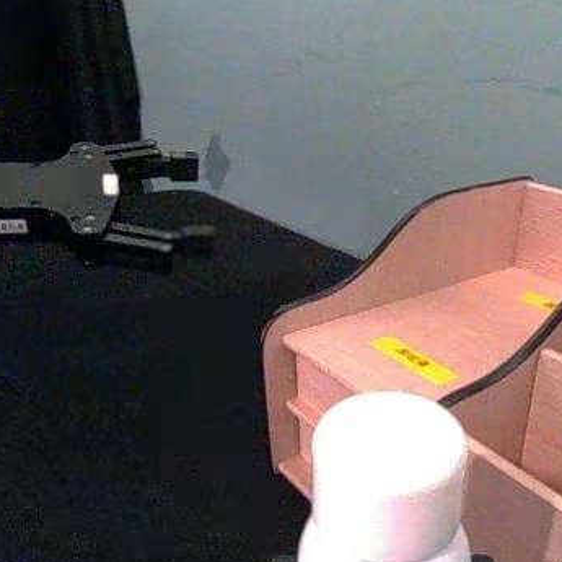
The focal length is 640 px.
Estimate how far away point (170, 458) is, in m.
0.371
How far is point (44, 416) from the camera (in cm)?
40.5
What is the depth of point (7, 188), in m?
0.352
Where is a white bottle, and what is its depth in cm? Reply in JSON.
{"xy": [383, 548], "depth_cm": 12.9}
